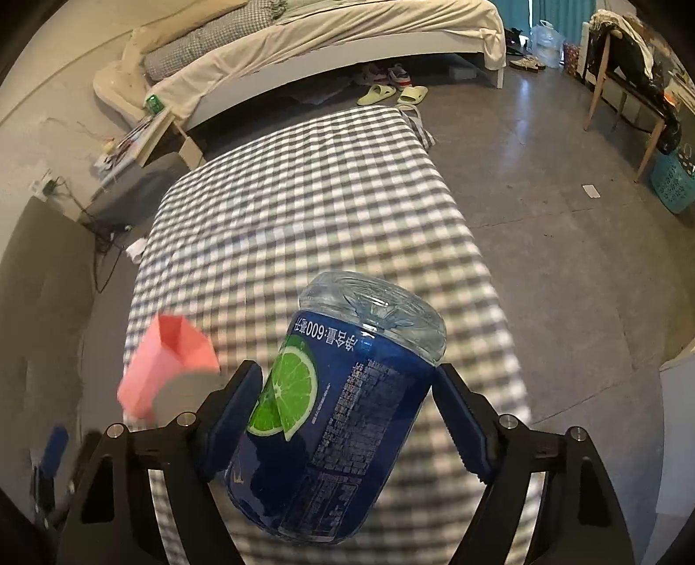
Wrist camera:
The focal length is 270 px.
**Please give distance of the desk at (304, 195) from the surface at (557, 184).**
approximately 106.1 centimeters

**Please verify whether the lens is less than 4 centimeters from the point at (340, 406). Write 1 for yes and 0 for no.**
0

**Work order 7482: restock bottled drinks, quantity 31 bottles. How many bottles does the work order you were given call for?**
31 bottles

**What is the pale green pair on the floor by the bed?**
A pair of slippers

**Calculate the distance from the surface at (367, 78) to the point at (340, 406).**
approximately 174.0 centimeters

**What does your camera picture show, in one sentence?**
It shows a gripper holding a blue-labelled bottle above a checked tablecloth in a room with a bed.

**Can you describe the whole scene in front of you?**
My gripper is holding an upside-down plastic bottle with a dark blue label over a table covered in a black-and-white checked cloth, with a pink angular container and a grey round object nearby. Beyond the table is a bed with pale bedding, with shoes and green slippers on the grey floor by it. A chair with things draped over it and a blue basket are off to the right.

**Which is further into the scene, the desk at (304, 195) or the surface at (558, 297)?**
the surface at (558, 297)

